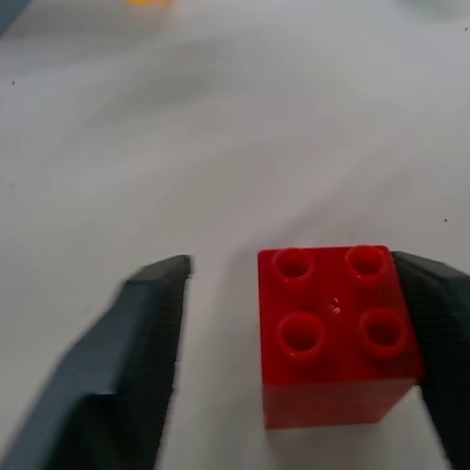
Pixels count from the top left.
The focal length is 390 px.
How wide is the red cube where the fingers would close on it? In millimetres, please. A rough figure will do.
33 mm
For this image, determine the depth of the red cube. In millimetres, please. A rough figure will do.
83 mm
